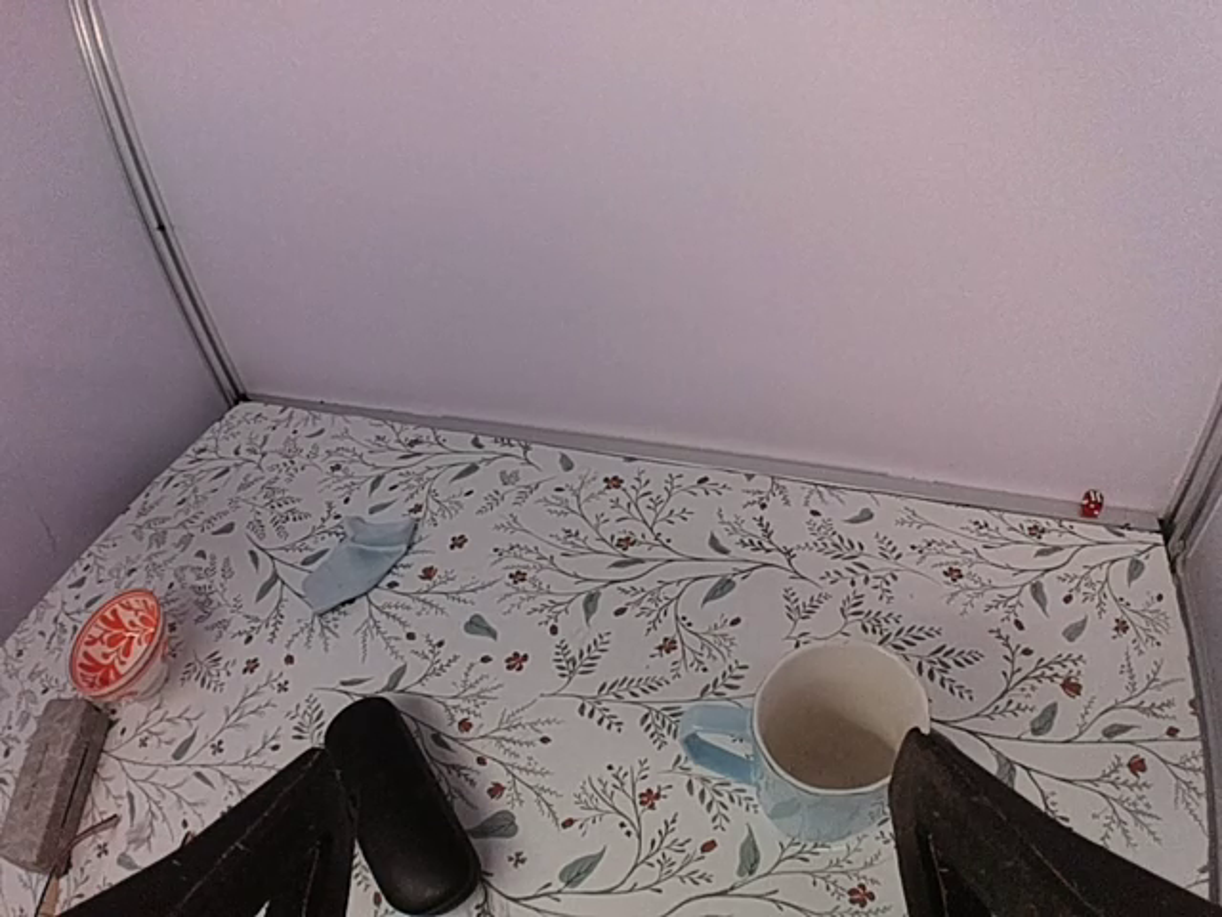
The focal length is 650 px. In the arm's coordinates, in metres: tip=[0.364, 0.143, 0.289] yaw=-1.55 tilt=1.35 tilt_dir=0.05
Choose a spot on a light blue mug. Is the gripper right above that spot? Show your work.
Light blue mug: pixel (823, 732)
Spot straight below the gripper: below the image
Offset right in the image ≈ 0.078 m
Offset up in the image ≈ 0.114 m
Image right, in the arm's axes = (cos(yaw), sin(yaw)) = (cos(-1.55), sin(-1.55)) = (0.021, -1.000)
Image up, in the arm's axes = (-sin(yaw), cos(yaw)) = (1.000, 0.021)
Move = offset right × image right + offset up × image up = 0.078 × (0.021, -1.000) + 0.114 × (1.000, 0.021) = (0.116, -0.076) m
New position = tip + move = (0.364, 0.143) + (0.116, -0.076) = (0.480, 0.067) m
Length of the move = √(0.116² + (-0.076)²) = 0.139 m
Lined up (within 0.02 m)? 0.139 ≥ 0.02, so no
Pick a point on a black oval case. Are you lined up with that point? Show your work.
Black oval case: pixel (398, 805)
Spot straight below the gripper: below the image
Offset right in the image ≈ -0.166 m
Offset up in the image ≈ 0.095 m
Image right, in the arm's axes = (cos(yaw), sin(yaw)) = (cos(-1.55), sin(-1.55)) = (0.021, -1.000)
Image up, in the arm's axes = (-sin(yaw), cos(yaw)) = (1.000, 0.021)
Move = offset right × image right + offset up × image up = -0.166 × (0.021, -1.000) + 0.095 × (1.000, 0.021) = (0.092, 0.168) m
New position = tip + move = (0.364, 0.143) + (0.092, 0.168) = (0.456, 0.311) m
Length of the move = √(0.092² + 0.168²) = 0.192 m
Lined up (within 0.02 m)? 0.192 ≥ 0.02, so no
